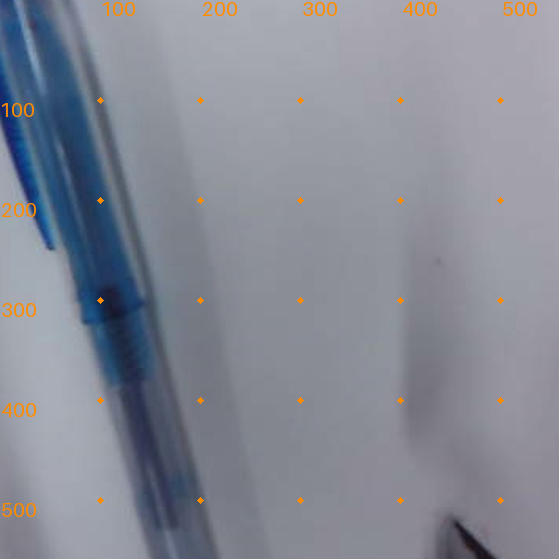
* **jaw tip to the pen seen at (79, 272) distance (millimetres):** 50
